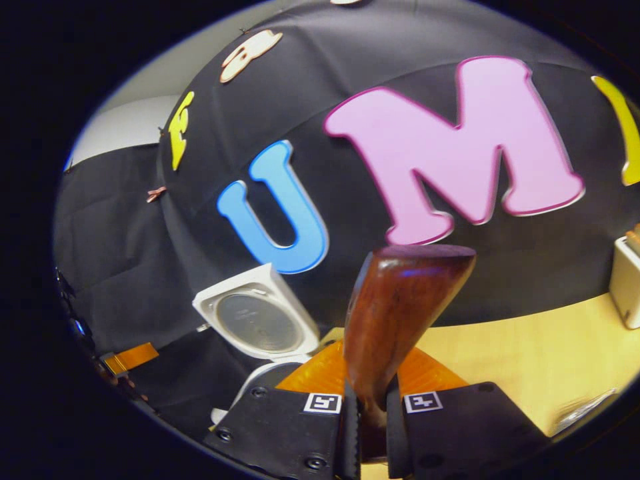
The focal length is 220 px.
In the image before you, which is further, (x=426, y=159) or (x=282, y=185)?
(x=282, y=185)

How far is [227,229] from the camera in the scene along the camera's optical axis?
610 millimetres

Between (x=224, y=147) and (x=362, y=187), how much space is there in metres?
0.430

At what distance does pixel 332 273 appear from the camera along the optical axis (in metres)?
0.496

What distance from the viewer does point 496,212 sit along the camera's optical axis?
250 millimetres

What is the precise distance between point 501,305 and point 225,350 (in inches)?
40.10

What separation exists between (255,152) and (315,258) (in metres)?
0.309

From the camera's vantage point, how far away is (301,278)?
55.5 centimetres

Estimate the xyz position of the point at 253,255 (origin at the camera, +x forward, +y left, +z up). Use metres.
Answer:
(0.599, 0.194, -0.050)

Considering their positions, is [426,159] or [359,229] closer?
[426,159]

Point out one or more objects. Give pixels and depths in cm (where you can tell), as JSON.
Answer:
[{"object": "tabletop", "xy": [535, 361]}, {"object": "wooden spoon", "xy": [395, 319], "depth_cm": 6.0}]

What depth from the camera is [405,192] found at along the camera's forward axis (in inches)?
12.26

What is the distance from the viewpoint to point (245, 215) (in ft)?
1.778

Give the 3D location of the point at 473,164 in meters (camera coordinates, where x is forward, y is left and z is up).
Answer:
(0.231, -0.214, 0.129)

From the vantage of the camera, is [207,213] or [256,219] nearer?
[256,219]

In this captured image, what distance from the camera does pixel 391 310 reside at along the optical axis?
2.34 inches

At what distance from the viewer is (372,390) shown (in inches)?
2.89

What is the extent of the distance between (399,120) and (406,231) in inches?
8.35
